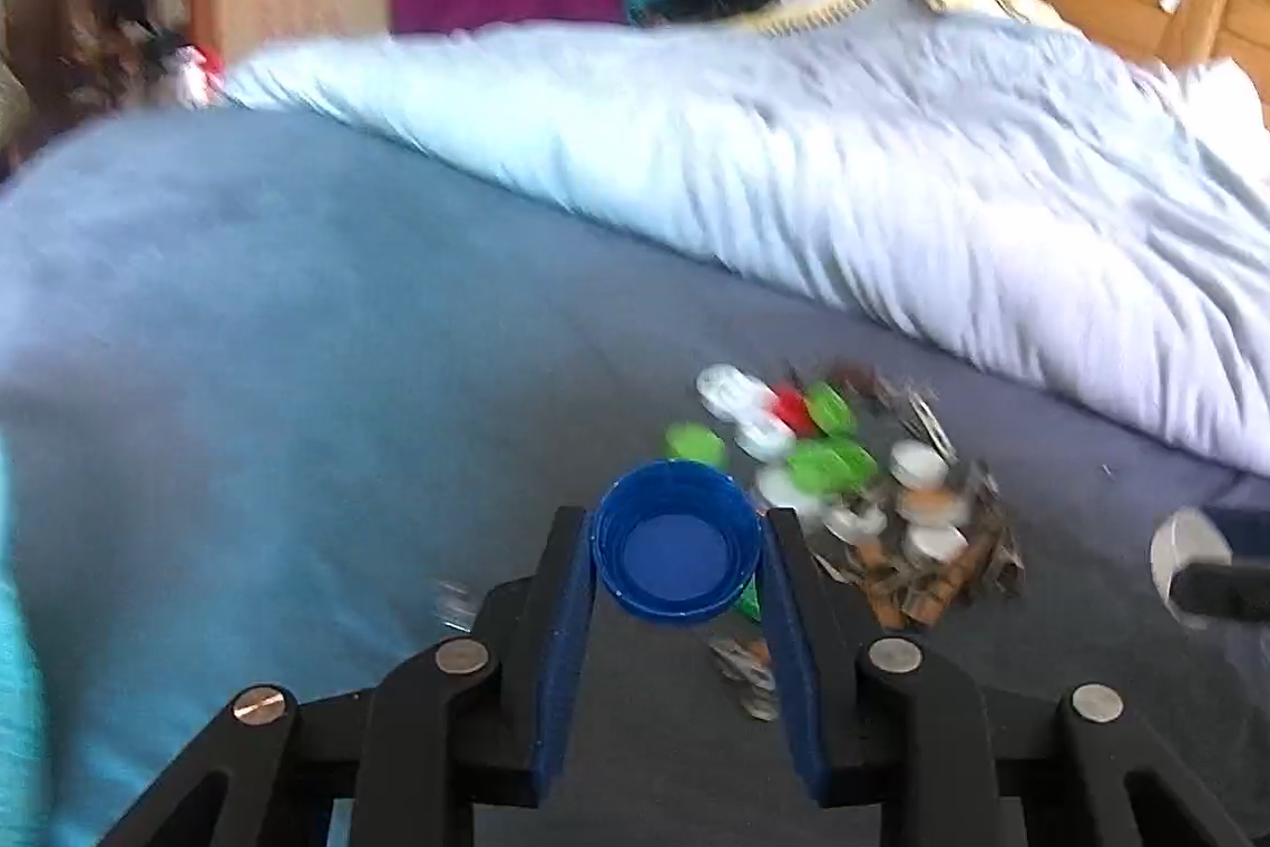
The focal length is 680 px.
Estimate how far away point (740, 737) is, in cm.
23.3
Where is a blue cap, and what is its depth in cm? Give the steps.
Pixel: (675, 542)
Edges: (592, 539), (762, 548)
Size in the image = sqrt((762 - 592)^2 + (548 - 539)^2) = 170 px
Real size: about 2.8 cm
Depth = focal length * real size / size in the image = 680 * 2.8 / 170 = 11.2 cm
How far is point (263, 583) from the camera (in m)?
0.258
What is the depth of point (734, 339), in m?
0.478
